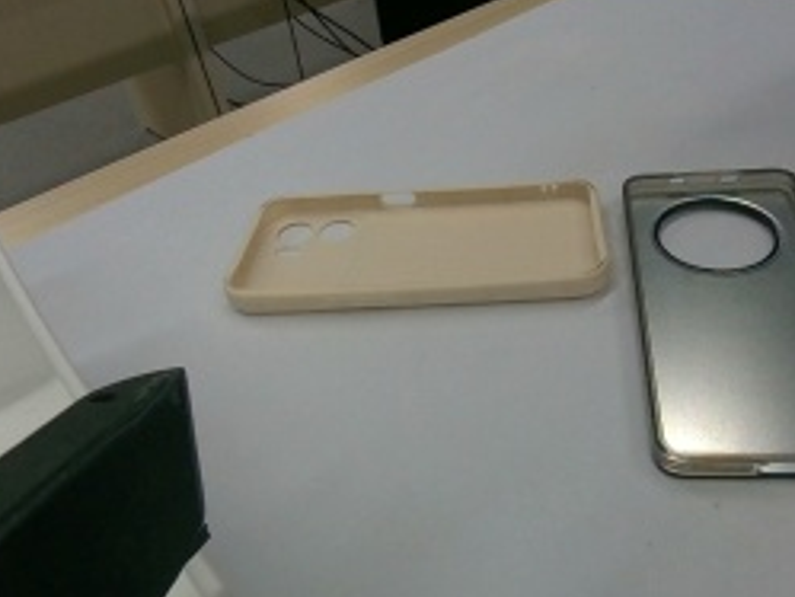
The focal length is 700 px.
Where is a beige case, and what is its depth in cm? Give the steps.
Pixel: (477, 244)
Edge pixels: (242, 256), (602, 238)
Size in pixels = √((602 - 242)² + (256 - 238)²) = 360 px
Physical size ≈ 16.8 cm
Depth = focal length · physical size / size in pixels = 700 · 16.8 / 360 = 32.7 cm
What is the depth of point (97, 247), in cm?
35.5
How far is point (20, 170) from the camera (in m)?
1.995
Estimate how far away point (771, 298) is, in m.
0.278
